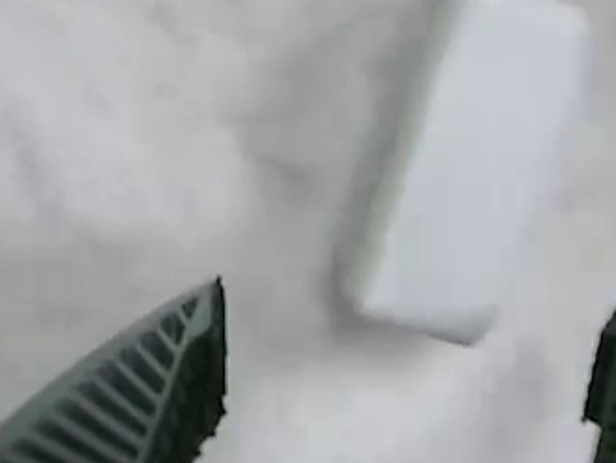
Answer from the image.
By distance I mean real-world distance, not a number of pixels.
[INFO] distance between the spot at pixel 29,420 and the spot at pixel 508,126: 87 millimeters
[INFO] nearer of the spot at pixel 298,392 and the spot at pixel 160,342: the spot at pixel 160,342
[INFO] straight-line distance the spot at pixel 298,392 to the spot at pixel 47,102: 68 millimeters
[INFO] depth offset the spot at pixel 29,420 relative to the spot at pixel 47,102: -46 millimeters
